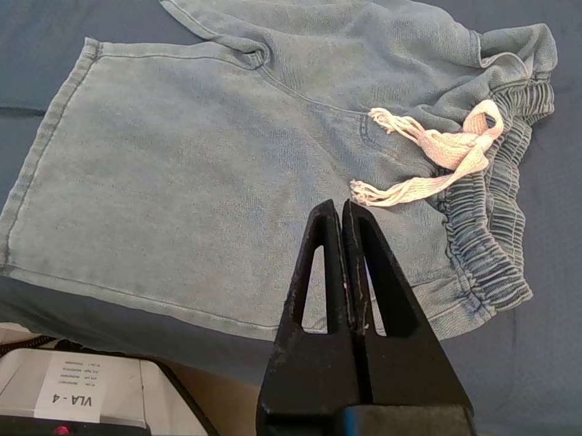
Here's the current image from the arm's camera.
pixel 189,261 depth estimate ... 33 centimetres
shorts (x, y) ... 188,181
pixel 227,119 observed depth ... 37 centimetres
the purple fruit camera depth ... Not in view
nearest pick (the drawstring, pixel 240,56) ... The drawstring
